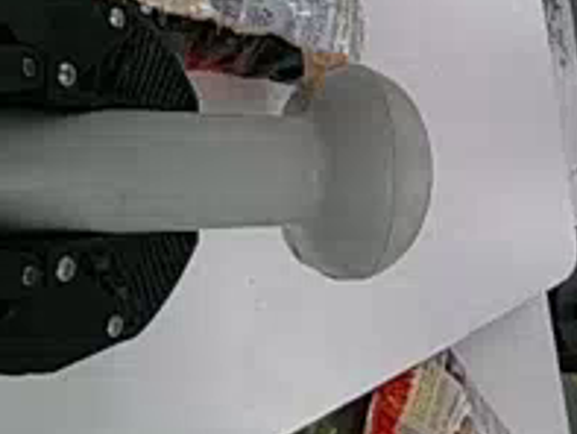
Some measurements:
Operator: what is distance of the point at (265, 4) to the camera
Robot: The camera is 28.0 centimeters from the point at (265, 4).
Operator: Which of the point at (461, 168) and the point at (323, 370) is at the greater distance from the camera?
Robot: My answer is the point at (461, 168).
Operator: Judge whether the point at (36, 409) lies more than 70 centimeters away from the camera. Answer yes or no.
Robot: no
